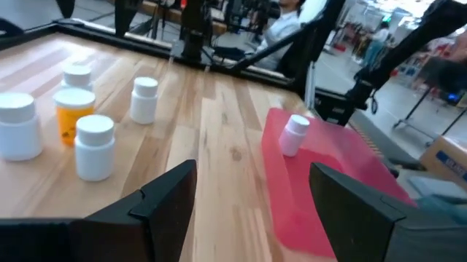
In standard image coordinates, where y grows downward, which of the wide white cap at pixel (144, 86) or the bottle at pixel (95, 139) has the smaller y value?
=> the wide white cap
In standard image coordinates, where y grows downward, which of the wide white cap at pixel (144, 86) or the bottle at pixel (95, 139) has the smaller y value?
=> the wide white cap
